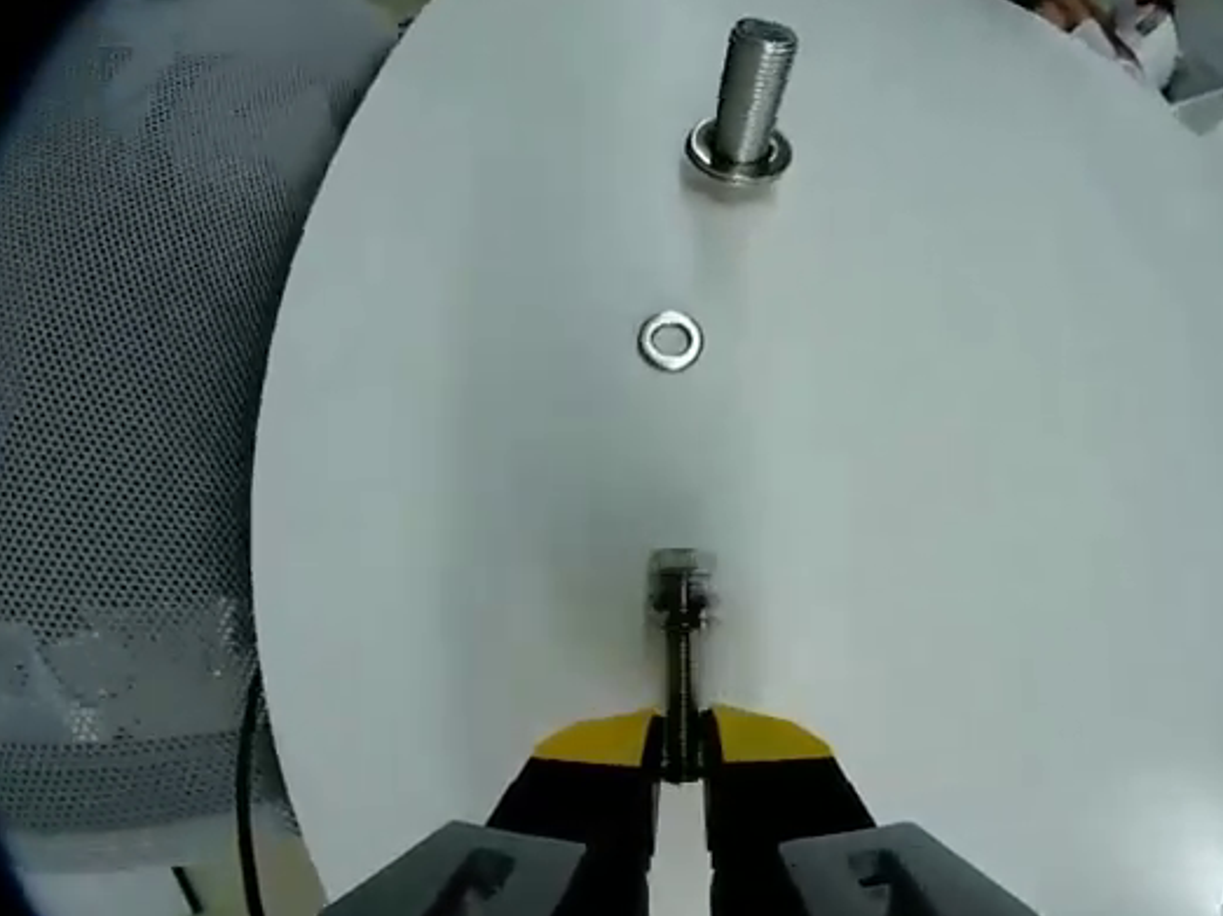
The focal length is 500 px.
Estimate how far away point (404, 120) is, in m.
0.16
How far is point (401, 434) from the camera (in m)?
0.14
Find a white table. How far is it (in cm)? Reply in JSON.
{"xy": [1046, 469], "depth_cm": 14.1}
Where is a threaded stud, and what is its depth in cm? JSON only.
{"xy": [748, 94], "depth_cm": 10.7}
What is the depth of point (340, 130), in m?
0.17
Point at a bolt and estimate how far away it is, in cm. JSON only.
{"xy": [680, 633], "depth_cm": 12.6}
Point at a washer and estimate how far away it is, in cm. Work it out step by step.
Location: (671, 343)
Endpoints: (638, 340), (701, 340)
Size in pixels = 701 − 638 = 63 px
True size ≈ 1.9 cm
Depth = focal length × true size ÷ size in pixels = 500 × 1.9 ÷ 63 = 15.1 cm
